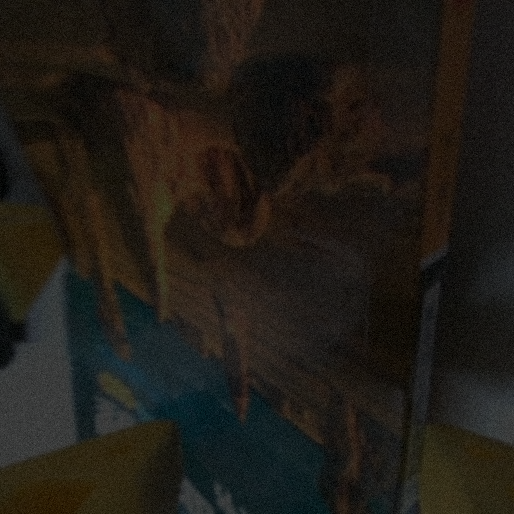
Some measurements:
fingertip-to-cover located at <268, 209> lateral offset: 0.006 metres left
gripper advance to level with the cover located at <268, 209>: 0.017 metres
